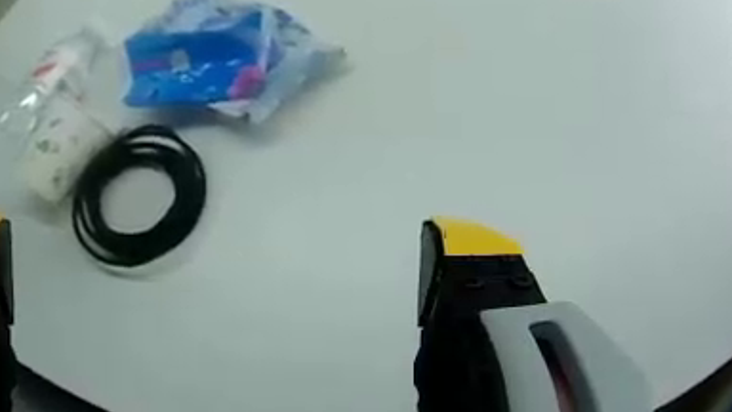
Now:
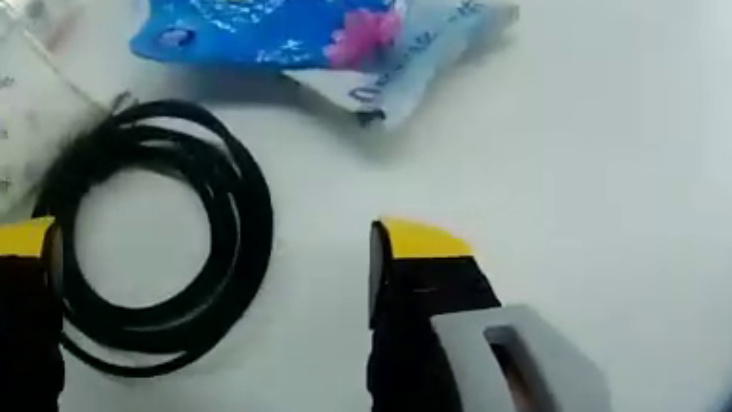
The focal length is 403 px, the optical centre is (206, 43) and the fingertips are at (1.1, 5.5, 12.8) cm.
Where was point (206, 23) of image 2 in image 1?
[164, 84]
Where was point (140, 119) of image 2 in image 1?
[132, 138]
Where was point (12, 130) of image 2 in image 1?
[62, 148]
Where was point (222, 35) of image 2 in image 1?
[173, 89]
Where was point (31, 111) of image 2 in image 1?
[73, 136]
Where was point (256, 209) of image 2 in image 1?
[196, 177]
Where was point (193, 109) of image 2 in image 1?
[161, 129]
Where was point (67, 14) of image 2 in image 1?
[81, 87]
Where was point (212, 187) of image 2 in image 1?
[175, 170]
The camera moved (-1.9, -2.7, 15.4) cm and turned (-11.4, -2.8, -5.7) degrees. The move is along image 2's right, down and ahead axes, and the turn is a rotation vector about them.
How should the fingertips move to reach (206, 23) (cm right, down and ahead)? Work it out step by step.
Match in image 1: (164, 84)
Lens distortion: small
Without the rotation = (164, 84) rotated by (11.4, 2.8, 5.7) degrees = (184, 0)
Disparity in y = 0 - 23 = -23 px
Pixels from centre = 0 - 43 = -43 px
Depth = (focal length * move down - pixels from centre * move ahead) / disparity = (403 * (-2.7) - (-43) * 15.4) / (-23) = (-1088.1 - (-662.2)) / (-23) = -425.9 / (-23) = 18.5 cm
Right of the camera = (x - centre x) * depth / focal length = (206 - 206) * 18.5 / 403 = 0.0 cm
Down from the camera = (y - centre y) * depth / focal length = (23 - 43) * 18.5 / 403 = -0.9 cm
From the fingertips = (right, down, depth) - fingertips = (0.0, -0.9, 18.5) - (1.1, 5.5, 12.8) = (-1.1, -6.4, 5.7) cm
Between the fingers? no
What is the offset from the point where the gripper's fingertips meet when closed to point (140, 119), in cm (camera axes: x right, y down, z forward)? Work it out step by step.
Match in image 1: (132, 138)
Lens distortion: small
Without the rotation = (132, 138) rotated by (11.4, 2.8, 5.7) degrees = (149, 49)
Disparity in y = 49 - 119 = -70 px
Pixels from centre = 49 - 43 = 6 px
Depth = (focal length * move down - pixels from centre * move ahead) / disparity = (403 * (-2.7) - 6 * 15.4) / (-70) = (-1088.1 - 92.4) / (-70) = -1180.5 / (-70) = 16.9 cm
Right of the camera = (x - centre x) * depth / focal length = (140 - 206) * 16.9 / 403 = -2.8 cm
Down from the camera = (y - centre y) * depth / focal length = (119 - 43) * 16.9 / 403 = 3.2 cm
From the fingertips = (right, down, depth) - fingertips = (-2.8, 3.2, 16.9) - (1.1, 5.5, 12.8) = (-3.9, -2.3, 4.1) cm
Between the fingers? no
